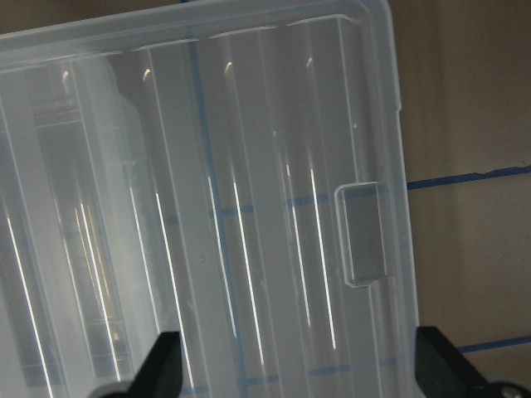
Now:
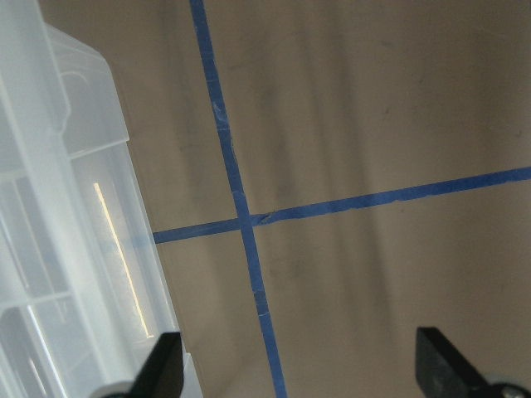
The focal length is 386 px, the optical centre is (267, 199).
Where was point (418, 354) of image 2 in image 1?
on the gripper
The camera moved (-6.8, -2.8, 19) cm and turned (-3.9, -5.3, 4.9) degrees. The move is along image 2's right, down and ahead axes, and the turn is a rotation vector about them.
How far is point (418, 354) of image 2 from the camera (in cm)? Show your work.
Match in image 1: it moves with the camera, so can't triangulate
Estimated depth ~ 14.2 cm
